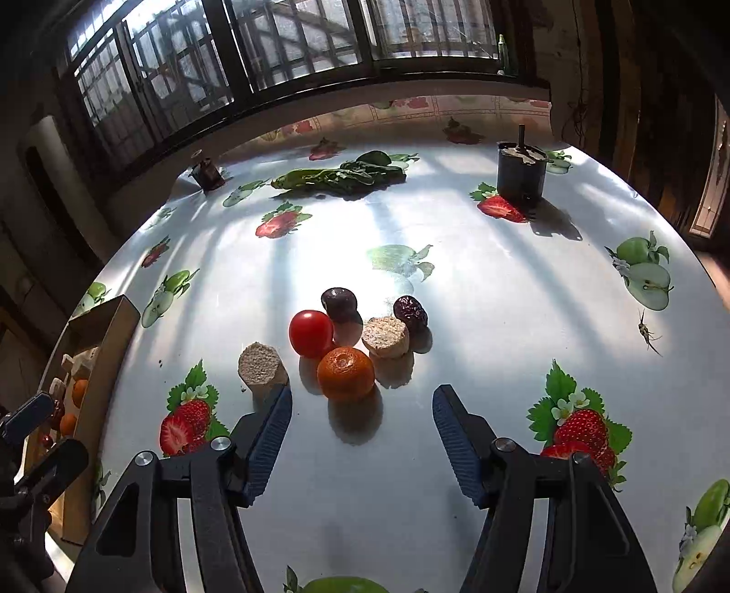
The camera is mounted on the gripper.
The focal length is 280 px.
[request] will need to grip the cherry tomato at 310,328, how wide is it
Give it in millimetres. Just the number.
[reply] 28
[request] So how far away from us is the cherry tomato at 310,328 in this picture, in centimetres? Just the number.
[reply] 17.2
